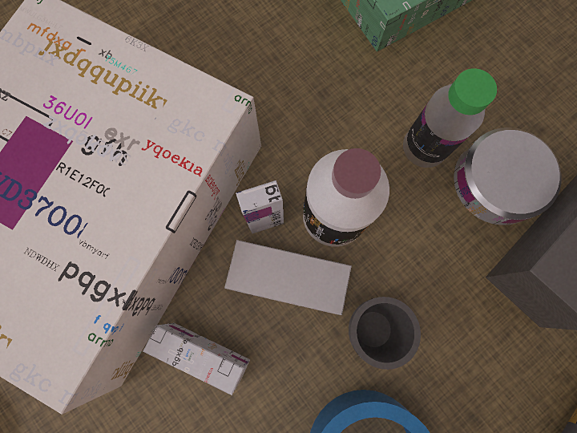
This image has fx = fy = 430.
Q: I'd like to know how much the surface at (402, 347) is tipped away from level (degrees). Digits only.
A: 84
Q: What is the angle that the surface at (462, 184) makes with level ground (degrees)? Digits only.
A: 90
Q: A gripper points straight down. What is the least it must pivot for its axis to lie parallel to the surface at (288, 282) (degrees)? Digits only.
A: 90
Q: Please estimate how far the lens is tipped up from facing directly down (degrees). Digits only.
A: 12
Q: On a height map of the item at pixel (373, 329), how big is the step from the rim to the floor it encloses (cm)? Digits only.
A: 4.7
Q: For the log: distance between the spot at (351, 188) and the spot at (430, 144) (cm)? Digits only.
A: 13.2
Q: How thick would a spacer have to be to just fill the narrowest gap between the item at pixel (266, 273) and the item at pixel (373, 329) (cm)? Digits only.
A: 0.7
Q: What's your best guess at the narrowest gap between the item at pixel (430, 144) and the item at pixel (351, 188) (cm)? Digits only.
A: 6.1
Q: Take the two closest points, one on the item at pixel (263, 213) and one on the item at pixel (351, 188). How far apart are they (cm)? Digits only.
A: 1.8
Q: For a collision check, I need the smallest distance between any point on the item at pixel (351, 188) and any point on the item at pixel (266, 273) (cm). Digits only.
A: 1.7
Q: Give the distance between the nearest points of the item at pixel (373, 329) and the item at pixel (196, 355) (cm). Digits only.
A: 8.4
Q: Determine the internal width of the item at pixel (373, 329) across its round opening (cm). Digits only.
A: 4.4
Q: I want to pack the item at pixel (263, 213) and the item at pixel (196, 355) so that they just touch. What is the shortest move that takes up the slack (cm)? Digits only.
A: 10.1
